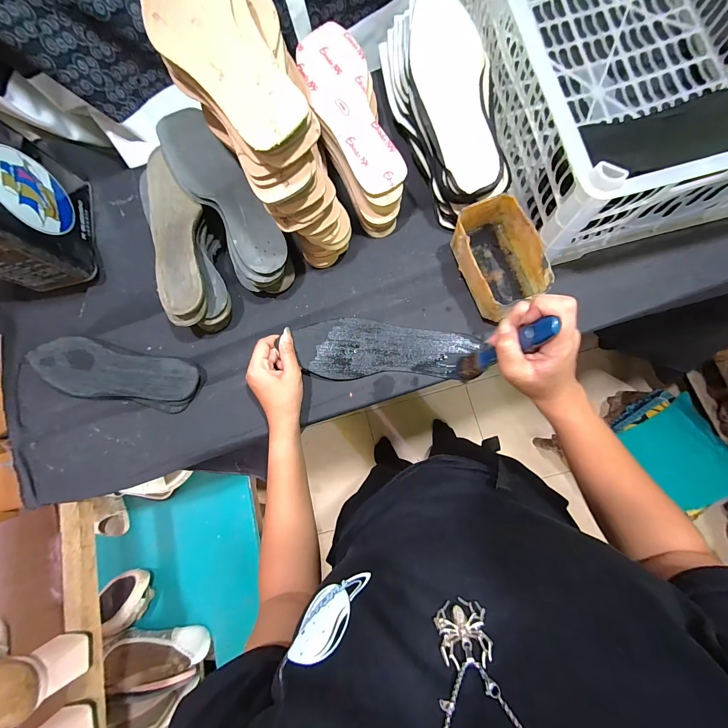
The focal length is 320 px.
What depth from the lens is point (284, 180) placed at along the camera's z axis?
0.303 meters

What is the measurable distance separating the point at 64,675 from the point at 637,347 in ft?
4.660

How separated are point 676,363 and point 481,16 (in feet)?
3.158

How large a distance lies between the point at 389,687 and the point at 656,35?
759 mm

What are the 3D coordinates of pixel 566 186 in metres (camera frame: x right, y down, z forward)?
(0.202, -0.177, 0.320)

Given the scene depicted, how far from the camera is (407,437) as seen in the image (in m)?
1.256

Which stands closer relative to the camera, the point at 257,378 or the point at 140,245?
the point at 257,378

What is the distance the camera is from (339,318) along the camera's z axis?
0.423 meters

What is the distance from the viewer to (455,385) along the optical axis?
48.94 inches

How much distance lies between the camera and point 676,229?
0.399m

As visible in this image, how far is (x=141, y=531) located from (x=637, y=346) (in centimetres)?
142.0

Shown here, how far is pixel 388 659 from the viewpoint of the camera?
0.175 meters

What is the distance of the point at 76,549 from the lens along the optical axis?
44.5 cm

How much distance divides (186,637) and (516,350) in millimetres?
776

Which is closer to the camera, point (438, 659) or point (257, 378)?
point (438, 659)

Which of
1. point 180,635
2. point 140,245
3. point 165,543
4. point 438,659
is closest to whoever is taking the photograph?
point 438,659

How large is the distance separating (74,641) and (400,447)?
0.988 meters

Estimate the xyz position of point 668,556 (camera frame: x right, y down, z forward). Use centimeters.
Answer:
(26.1, 16.5, 27.6)

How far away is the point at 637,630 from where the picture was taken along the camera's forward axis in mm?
156

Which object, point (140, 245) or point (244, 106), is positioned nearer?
point (244, 106)

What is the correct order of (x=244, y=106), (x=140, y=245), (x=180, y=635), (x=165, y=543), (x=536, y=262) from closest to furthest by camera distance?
(x=244, y=106)
(x=536, y=262)
(x=140, y=245)
(x=180, y=635)
(x=165, y=543)

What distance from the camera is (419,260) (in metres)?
0.434

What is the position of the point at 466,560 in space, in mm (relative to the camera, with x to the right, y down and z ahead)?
(70, 133, 218)
